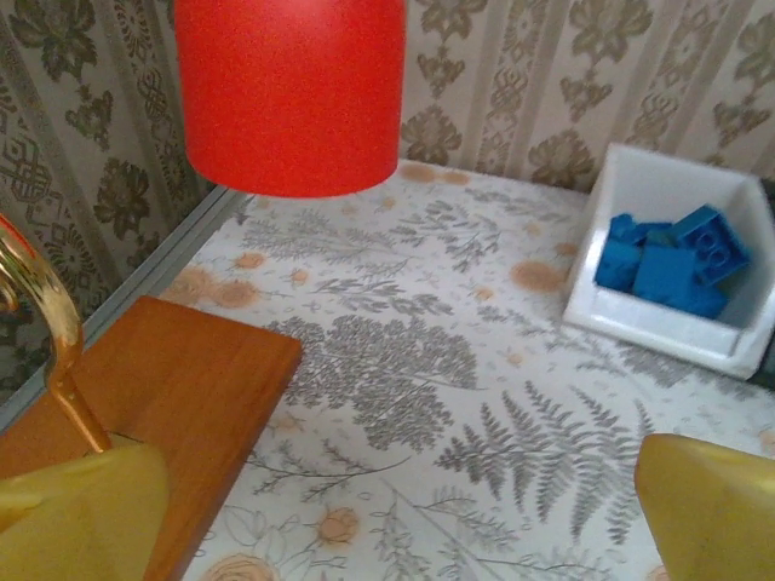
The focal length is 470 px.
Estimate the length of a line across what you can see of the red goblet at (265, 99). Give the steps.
Actual span ≈ 7.8 cm
Endpoints: (183, 99), (401, 99)
Span in pixels = 401 - 183 = 218 px
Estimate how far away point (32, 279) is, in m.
0.15
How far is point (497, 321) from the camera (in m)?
0.35
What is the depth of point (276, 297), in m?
0.36
